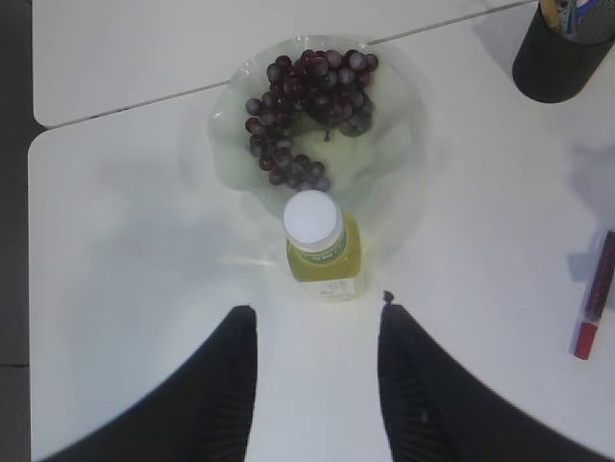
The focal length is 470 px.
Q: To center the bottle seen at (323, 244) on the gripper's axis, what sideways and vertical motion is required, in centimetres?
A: right 0.7, down 6.1
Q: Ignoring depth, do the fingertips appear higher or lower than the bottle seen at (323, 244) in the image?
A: lower
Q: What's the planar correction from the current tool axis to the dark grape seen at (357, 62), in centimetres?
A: right 4.7, up 4.4
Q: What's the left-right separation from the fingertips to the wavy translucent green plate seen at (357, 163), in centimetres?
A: right 5.2
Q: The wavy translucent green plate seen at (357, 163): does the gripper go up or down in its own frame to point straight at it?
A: down
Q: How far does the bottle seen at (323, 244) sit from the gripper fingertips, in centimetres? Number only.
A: 20.0
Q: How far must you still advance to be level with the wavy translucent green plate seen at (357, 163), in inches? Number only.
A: 16.8
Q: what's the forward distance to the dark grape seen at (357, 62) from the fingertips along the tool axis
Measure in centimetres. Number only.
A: 42.4
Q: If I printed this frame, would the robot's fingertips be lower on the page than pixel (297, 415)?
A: no
